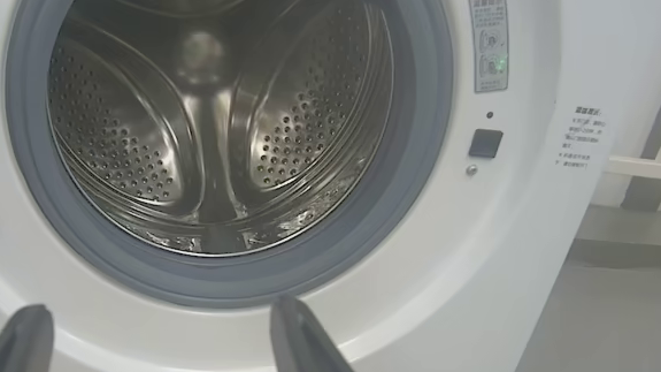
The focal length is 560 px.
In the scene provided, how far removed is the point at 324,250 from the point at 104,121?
21.3 centimetres

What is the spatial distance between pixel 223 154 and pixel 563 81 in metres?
0.254

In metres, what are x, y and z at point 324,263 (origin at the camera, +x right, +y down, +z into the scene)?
(-0.005, 0.067, 0.495)

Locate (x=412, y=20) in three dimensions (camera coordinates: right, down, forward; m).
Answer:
(0.054, -0.115, 0.442)

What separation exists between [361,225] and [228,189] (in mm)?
115

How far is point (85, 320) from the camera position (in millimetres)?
452

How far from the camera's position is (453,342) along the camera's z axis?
0.537m

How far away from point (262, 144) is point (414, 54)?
130 millimetres

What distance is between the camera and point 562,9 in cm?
45.1

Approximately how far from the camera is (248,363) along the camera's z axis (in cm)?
51.0

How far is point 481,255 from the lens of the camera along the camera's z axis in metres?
0.514

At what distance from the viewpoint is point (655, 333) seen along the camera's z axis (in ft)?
4.249

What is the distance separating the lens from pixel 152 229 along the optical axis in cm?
46.5

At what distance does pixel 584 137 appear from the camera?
1.617ft

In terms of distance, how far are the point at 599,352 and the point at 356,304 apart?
32.61 inches

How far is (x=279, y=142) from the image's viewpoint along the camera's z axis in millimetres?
480

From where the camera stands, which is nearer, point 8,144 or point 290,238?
point 8,144

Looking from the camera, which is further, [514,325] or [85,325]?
[514,325]

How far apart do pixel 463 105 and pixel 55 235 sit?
33.5cm

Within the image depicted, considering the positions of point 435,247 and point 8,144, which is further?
point 435,247

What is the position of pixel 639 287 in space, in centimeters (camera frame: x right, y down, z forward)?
(70.5, 24.4, 150.7)
